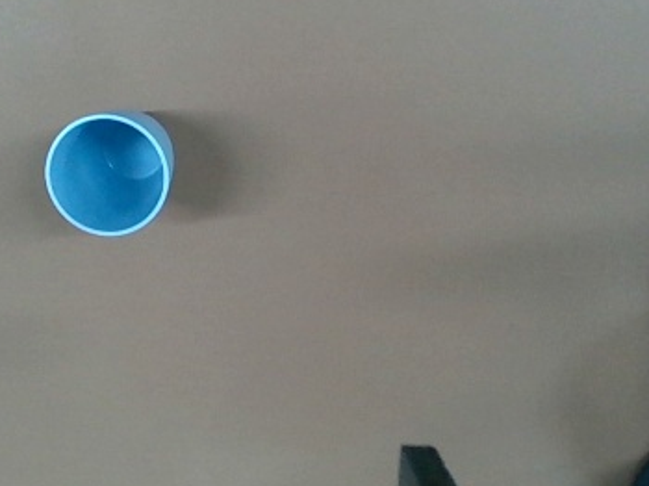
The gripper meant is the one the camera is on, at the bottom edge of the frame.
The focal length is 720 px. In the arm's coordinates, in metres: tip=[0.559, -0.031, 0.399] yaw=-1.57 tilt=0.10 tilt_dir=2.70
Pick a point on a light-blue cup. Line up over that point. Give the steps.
Light-blue cup: at (112, 162)
Spot straight below the gripper: (246, 169)
Offset right in the image ≈ -0.104 m
Offset up in the image ≈ 0.007 m
Image right, in the arm's axes = (cos(yaw), sin(yaw)) = (cos(-1.57), sin(-1.57)) = (0.001, -1.000)
Image up, in the arm's axes = (-sin(yaw), cos(yaw)) = (1.000, 0.001)
Move = offset right * image right + offset up * image up = -0.104 * (0.001, -1.000) + 0.007 * (1.000, 0.001) = (0.007, 0.104) m
Goal = tip + move = (0.559, -0.031) + (0.007, 0.104) = (0.566, 0.073) m
Length of the move = sqrt(0.007^2 + 0.104^2) = 0.104 m
Lined up before moving (within 0.02 m)? 0.104 >= 0.02, so no
